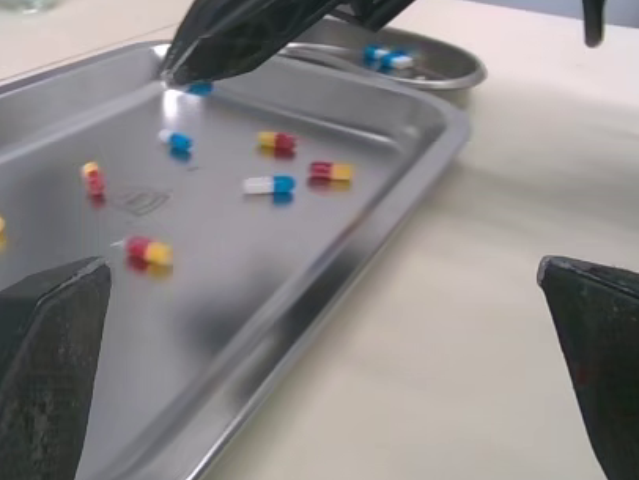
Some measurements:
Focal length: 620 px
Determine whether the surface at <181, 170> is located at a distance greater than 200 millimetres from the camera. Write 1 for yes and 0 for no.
1
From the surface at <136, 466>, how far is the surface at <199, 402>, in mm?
approx. 24 millimetres
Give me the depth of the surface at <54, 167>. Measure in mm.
approx. 282 millimetres
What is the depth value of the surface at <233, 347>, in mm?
approx. 192 millimetres
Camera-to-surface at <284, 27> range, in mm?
approx. 210 millimetres
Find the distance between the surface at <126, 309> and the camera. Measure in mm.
approx. 204 millimetres
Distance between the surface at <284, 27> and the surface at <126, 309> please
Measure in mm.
approx. 109 millimetres
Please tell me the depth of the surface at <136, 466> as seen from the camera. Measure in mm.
approx. 138 millimetres
